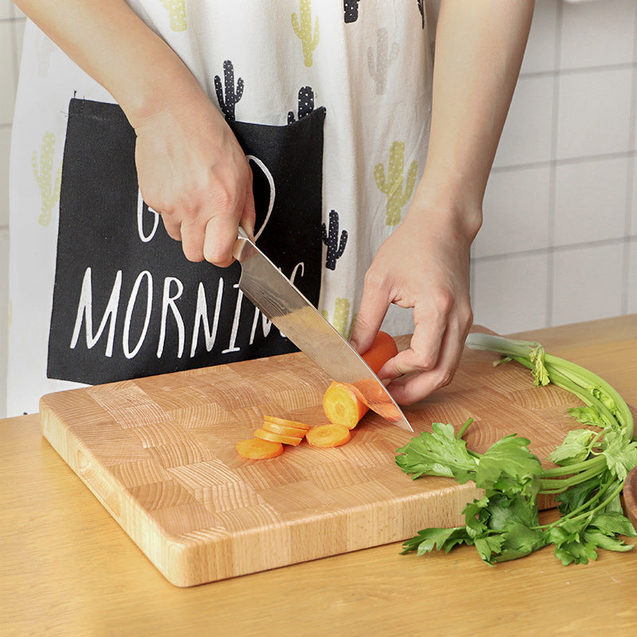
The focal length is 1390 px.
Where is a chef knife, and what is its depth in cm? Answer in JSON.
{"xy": [309, 328], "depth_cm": 105.8}
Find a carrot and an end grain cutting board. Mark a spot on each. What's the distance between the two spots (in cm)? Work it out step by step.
Carrot: pixel (359, 394), depth ≈ 103.4 cm
End grain cutting board: pixel (287, 492), depth ≈ 94.5 cm
Offset in the image plane ≈ 8.0 cm
Depth offset = 103.4 - 94.5 = 8.9 cm
Total distance = √(offset in the image plane² + depth offset²) = √(8.0² + 8.9²) = 12.0 cm
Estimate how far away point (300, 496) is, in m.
0.939
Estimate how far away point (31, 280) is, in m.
1.204
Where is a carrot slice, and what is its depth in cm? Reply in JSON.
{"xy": [278, 437], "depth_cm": 100.0}
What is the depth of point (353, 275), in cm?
122.8
